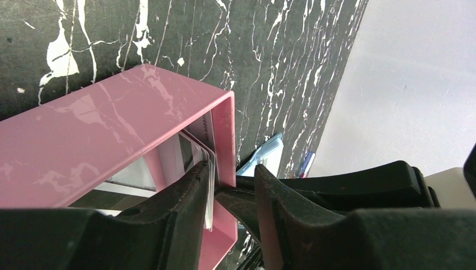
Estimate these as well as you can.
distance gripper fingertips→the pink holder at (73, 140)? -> 8.3cm.
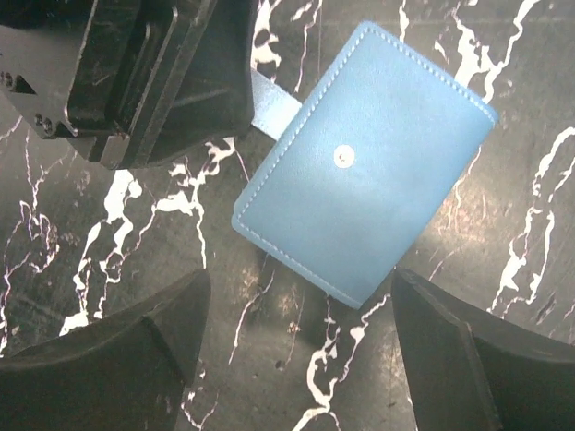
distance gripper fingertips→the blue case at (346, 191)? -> 4.3cm.
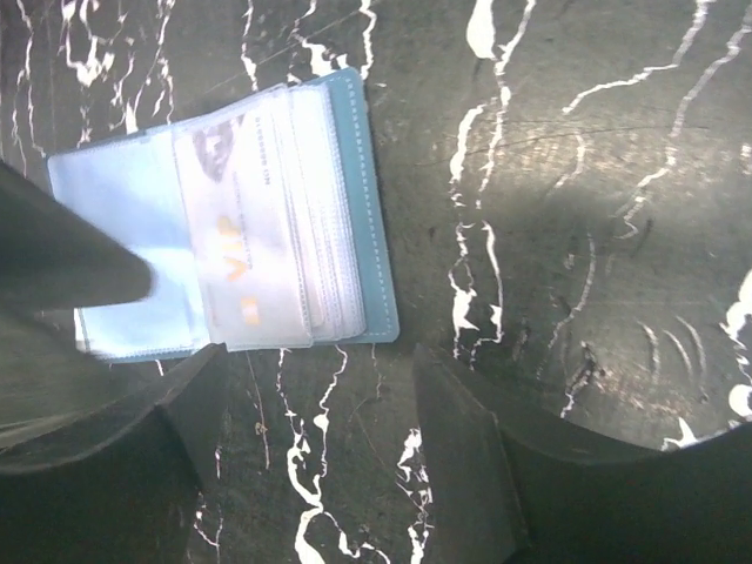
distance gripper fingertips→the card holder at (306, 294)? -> 4.7cm.
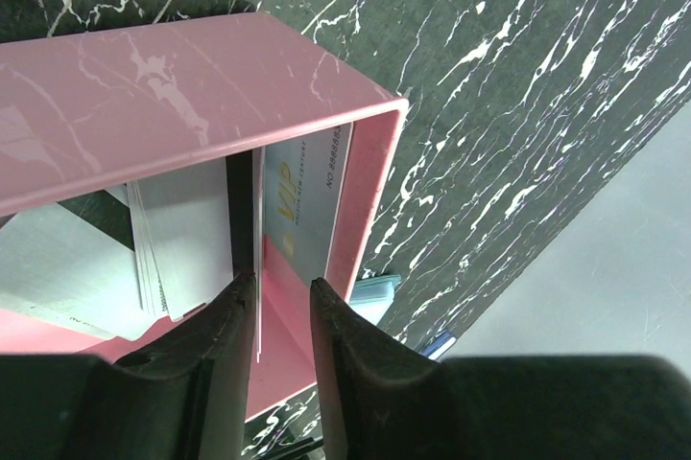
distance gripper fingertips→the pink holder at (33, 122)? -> 9.1cm.
